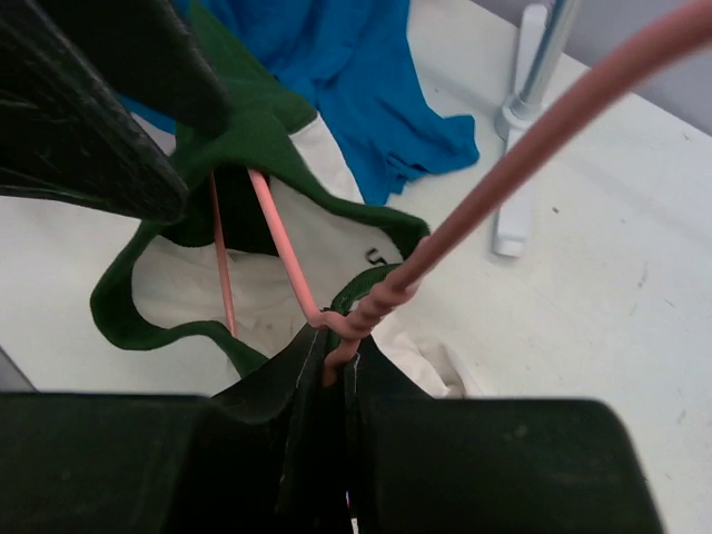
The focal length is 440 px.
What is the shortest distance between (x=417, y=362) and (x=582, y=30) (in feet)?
1.598

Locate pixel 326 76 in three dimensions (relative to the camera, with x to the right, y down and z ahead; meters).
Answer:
(-0.034, -0.223, 0.490)

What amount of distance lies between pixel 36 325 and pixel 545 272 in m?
0.506

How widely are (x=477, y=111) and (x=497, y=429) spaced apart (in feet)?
1.817

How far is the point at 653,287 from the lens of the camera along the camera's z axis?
441 mm

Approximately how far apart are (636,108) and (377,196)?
35.7 centimetres

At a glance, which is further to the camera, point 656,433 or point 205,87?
point 656,433

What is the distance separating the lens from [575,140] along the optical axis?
20.25 inches

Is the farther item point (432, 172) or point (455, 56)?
point (455, 56)

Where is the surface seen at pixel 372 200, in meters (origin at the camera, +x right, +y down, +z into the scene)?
(0.017, -0.076, 0.458)

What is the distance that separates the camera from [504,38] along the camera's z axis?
0.579m

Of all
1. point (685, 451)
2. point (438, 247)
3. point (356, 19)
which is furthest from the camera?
point (356, 19)

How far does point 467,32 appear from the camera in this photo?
0.582 metres

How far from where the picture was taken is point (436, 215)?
47.0 cm

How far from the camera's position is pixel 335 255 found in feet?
0.542

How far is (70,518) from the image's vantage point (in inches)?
1.14

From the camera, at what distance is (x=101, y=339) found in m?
0.410

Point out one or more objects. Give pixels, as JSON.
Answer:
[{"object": "hanger", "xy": [288, 254]}]
